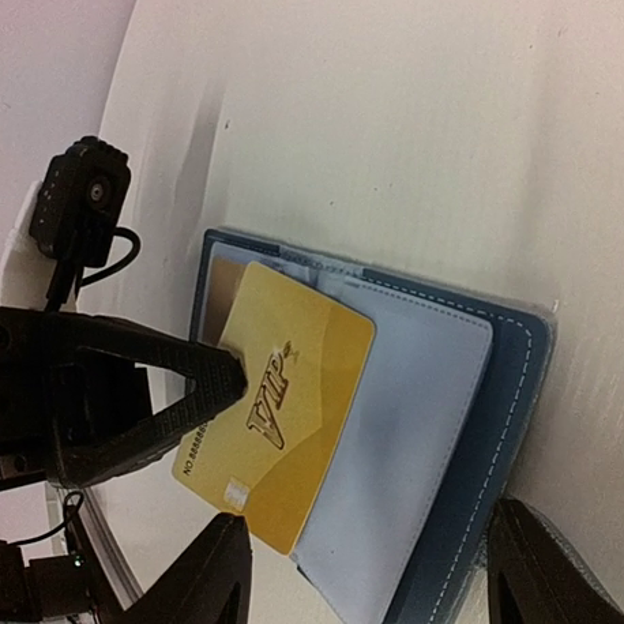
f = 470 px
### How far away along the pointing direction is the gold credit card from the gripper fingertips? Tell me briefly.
Around 1.8 inches forward.

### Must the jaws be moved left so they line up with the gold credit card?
Yes

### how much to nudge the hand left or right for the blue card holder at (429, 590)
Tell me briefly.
0.7 inches right or so.

